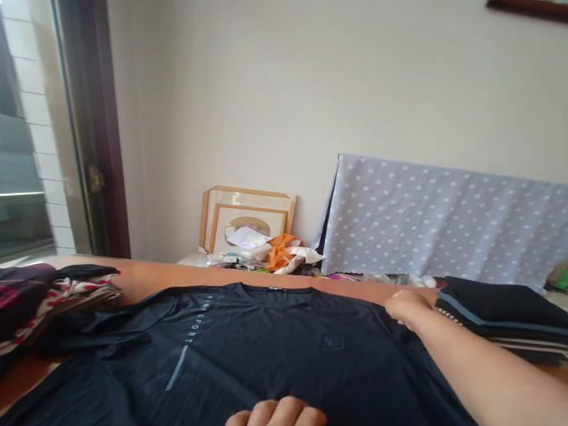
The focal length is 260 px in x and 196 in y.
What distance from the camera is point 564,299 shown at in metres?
1.30

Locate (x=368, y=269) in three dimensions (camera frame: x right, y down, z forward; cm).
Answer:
(45.1, 39.6, 129.0)

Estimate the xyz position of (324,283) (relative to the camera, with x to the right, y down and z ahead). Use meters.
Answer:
(0.111, 0.254, 0.662)

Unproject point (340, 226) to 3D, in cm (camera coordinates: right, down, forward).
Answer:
(26.9, 8.6, 120.3)

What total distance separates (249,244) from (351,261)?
541 millimetres

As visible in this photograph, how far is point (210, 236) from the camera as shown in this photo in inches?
59.42

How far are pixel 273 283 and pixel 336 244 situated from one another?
0.66 m

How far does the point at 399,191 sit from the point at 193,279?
1.00 meters

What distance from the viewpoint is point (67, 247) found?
4.526 feet

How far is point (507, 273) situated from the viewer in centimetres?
130.2

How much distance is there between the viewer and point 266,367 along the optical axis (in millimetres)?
333

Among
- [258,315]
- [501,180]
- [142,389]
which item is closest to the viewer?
[142,389]

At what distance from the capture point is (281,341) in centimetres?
39.8

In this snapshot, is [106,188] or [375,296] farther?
[106,188]

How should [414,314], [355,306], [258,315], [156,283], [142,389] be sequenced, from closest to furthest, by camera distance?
[142,389] → [414,314] → [258,315] → [355,306] → [156,283]

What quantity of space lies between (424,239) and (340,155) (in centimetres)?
68.2

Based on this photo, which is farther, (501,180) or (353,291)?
(501,180)

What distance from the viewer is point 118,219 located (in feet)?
4.22

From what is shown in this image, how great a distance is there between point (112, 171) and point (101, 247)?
473mm

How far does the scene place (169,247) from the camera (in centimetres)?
157.7

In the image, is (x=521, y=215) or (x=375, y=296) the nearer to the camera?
(x=375, y=296)

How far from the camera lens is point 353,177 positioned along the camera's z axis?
115.8 centimetres

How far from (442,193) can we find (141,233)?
5.354 feet
